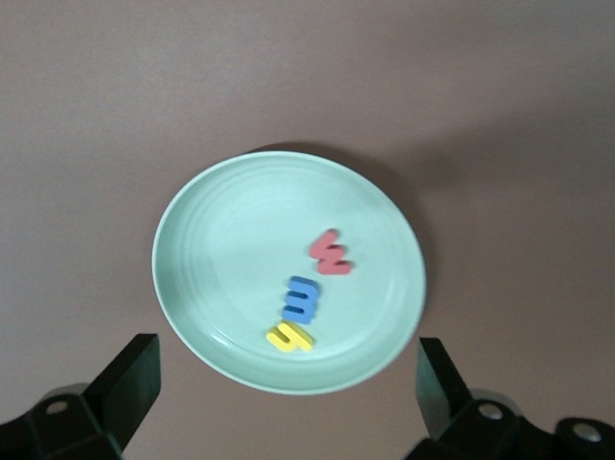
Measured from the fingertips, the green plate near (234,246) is 18 cm away.
